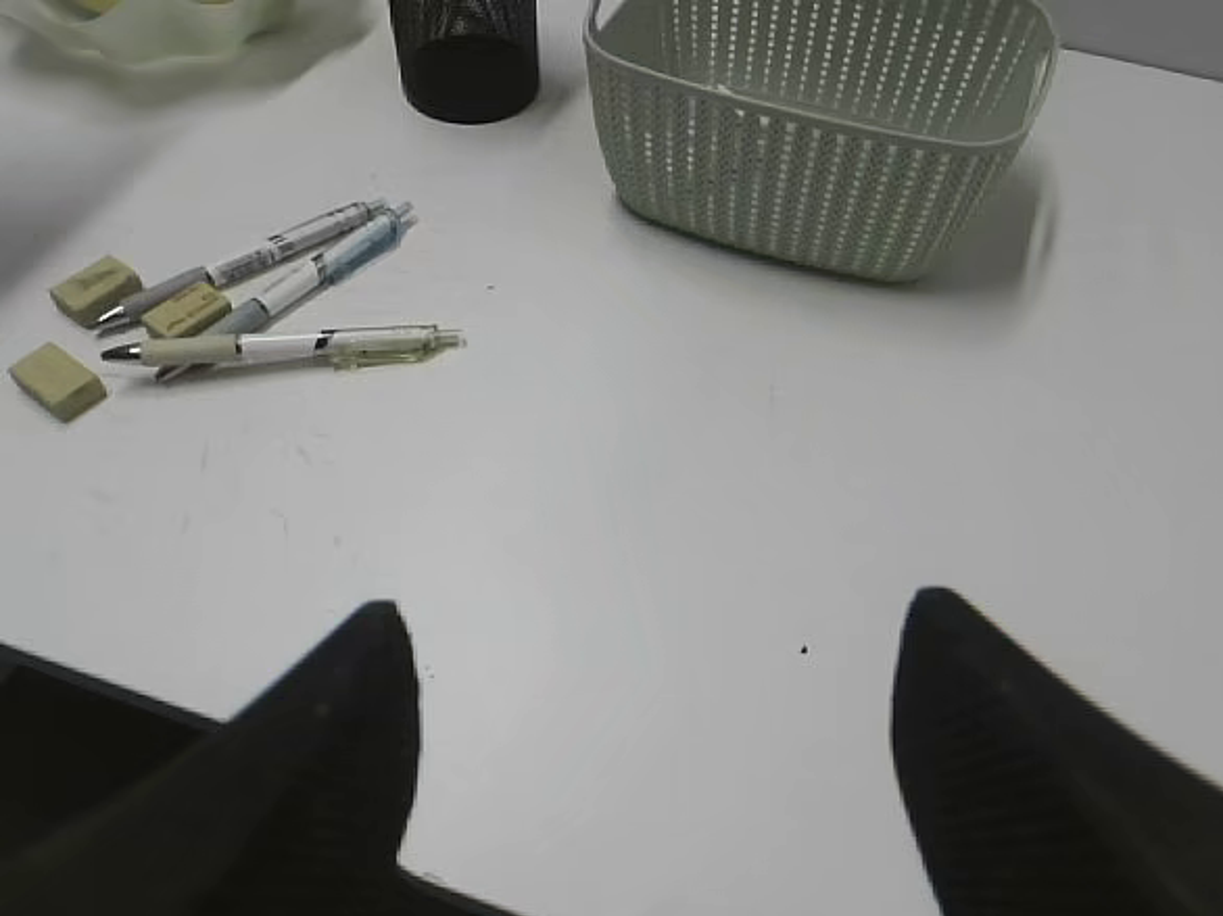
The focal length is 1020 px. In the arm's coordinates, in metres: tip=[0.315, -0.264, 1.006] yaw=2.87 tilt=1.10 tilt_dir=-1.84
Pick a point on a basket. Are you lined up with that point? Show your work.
Basket: pixel (814, 147)
Where the gripper would land if lowered straight down: below the picture
Error right in the picture: about 0.071 m
Error up in the picture: about 0.321 m
Picture right, in the arm's axes = (cos(yaw), sin(yaw)) = (cos(2.87), sin(2.87)) = (-0.963, 0.268)
Picture up, in the arm's axes = (-sin(yaw), cos(yaw)) = (-0.268, -0.963)
Move = error right * picture right + error up * picture up = 0.071 * (-0.963, 0.268) + 0.321 * (-0.268, -0.963) = (-0.154, -0.290) m
New position = tip + move = (0.315, -0.264) + (-0.154, -0.290) = (0.161, -0.554) m
Distance to move = sqrt((-0.154)^2 + (-0.290)^2) = 0.328 m
Lined up (within 0.02 m)? 0.328 >= 0.02, so no
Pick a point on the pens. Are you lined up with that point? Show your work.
Pens: pixel (272, 303)
Where the gripper would land if lowered straight down: below the picture
Error right in the picture: about -0.166 m
Error up in the picture: about 0.287 m
Picture right, in the arm's axes = (cos(yaw), sin(yaw)) = (cos(2.87), sin(2.87)) = (-0.963, 0.268)
Picture up, in the arm's axes = (-sin(yaw), cos(yaw)) = (-0.268, -0.963)
Move = error right * picture right + error up * picture up = -0.166 * (-0.963, 0.268) + 0.287 * (-0.268, -0.963) = (0.083, -0.321) m
New position = tip + move = (0.315, -0.264) + (0.083, -0.321) = (0.398, -0.585) m
Distance to move = sqrt(0.083^2 + (-0.321)^2) = 0.332 m
Lined up (within 0.02 m)? 0.332 >= 0.02, so no
